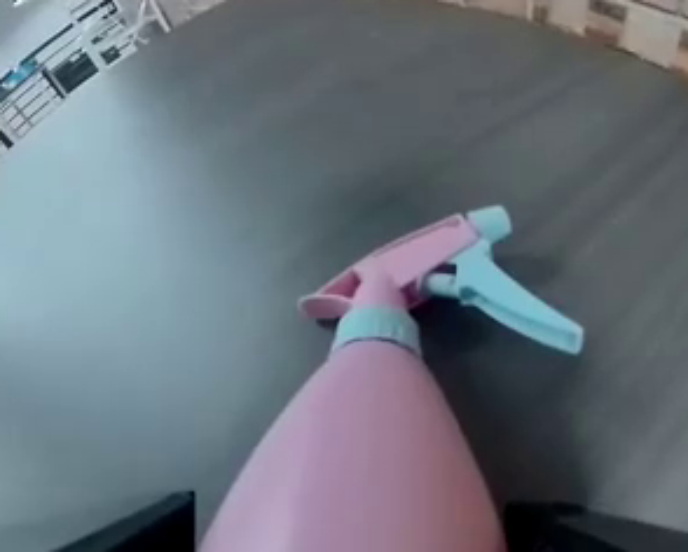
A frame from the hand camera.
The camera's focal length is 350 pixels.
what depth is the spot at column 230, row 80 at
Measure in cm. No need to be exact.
Seen from the camera, the spot at column 230, row 80 lies at a depth of 37cm.
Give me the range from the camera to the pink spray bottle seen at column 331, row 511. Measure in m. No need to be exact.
The pink spray bottle seen at column 331, row 511 has a depth from the camera of 0.06m.
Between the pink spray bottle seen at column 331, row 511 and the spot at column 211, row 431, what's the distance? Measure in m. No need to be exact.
Measured point to point, the pink spray bottle seen at column 331, row 511 and the spot at column 211, row 431 are 0.09m apart.
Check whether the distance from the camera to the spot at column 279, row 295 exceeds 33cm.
Nope.
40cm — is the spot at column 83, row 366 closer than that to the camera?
Yep.
